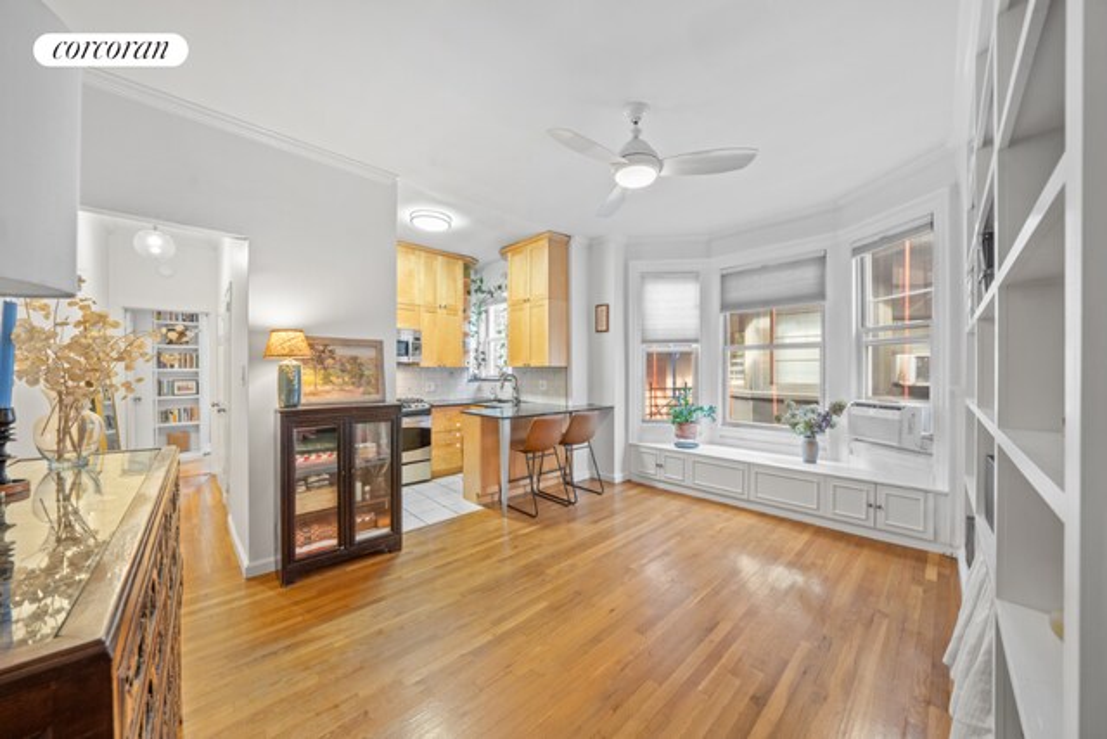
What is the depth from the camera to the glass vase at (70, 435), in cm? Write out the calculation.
Edge pixels: (34, 436), (106, 437)
Actual size across the view: about 21.5 cm
Size in pixels = sqrt((106 - 34)^2 + (437 - 436)^2) = 72 px
Focal length: about 430 px
Distance = focal length * actual size / size in pixels = 430 * 21.5 / 72 = 128.4 cm
